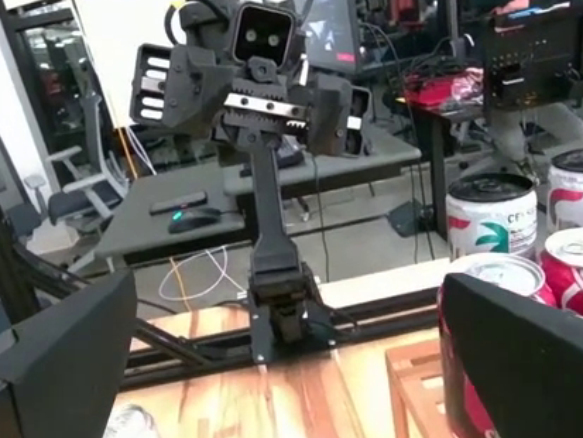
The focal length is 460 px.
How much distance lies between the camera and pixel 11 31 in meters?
3.082

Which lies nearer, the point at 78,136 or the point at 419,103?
the point at 419,103

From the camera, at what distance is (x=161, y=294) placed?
8.603 feet

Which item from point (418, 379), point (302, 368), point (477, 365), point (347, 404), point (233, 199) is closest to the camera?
point (477, 365)

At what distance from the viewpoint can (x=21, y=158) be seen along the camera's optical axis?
305.1cm

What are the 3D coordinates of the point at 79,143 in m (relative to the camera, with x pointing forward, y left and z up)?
(3.354, 1.620, 0.578)

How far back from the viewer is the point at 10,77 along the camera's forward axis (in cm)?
305.8

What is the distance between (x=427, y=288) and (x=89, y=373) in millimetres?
756

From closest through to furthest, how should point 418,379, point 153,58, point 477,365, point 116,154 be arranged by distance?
point 477,365 < point 153,58 < point 418,379 < point 116,154

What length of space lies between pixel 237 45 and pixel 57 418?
1.118ft

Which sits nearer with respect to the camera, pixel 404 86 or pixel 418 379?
pixel 418 379

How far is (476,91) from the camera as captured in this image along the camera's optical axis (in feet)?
7.874

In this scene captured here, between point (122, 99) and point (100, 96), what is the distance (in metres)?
0.158

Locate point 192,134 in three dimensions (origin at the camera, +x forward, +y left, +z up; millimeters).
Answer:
(325, 72, 61)

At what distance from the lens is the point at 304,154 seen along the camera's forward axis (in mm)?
1109

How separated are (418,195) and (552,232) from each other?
291.0cm

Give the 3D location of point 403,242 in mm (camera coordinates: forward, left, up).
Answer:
(2725, -644, -134)

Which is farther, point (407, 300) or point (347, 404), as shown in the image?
point (407, 300)

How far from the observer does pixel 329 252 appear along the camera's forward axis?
2.766m

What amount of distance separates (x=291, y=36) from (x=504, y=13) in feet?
6.973

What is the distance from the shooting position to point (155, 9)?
2.964m

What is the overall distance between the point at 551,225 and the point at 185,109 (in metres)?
0.281

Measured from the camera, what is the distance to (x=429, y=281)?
0.816m
